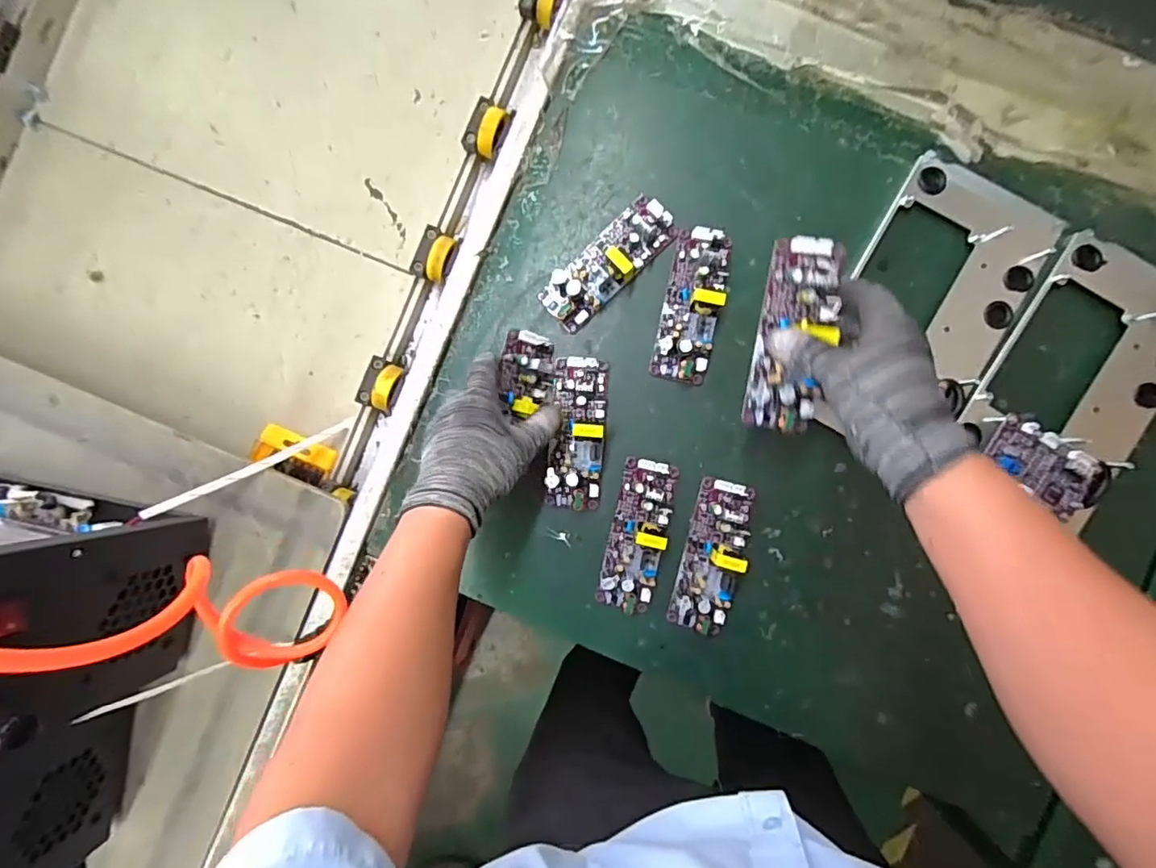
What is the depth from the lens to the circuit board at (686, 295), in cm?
52.8
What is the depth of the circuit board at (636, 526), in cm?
52.9
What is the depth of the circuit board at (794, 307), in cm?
43.2
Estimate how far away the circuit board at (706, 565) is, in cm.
52.6
